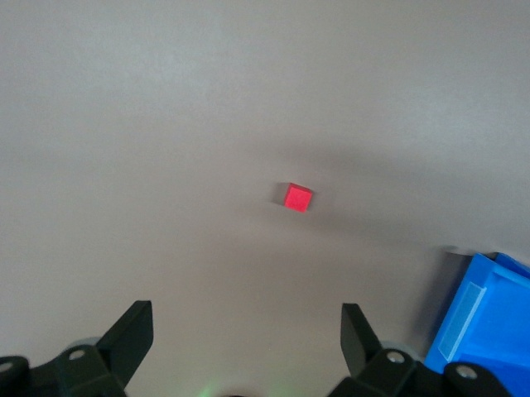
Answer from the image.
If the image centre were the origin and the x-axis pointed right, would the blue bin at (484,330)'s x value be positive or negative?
positive
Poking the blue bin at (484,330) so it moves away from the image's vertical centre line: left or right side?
left
